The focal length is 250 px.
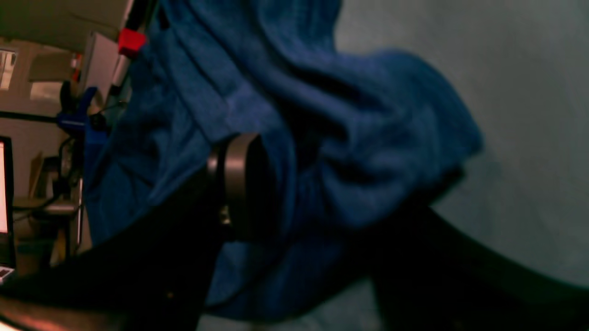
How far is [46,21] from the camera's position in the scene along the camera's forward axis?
0.50 m
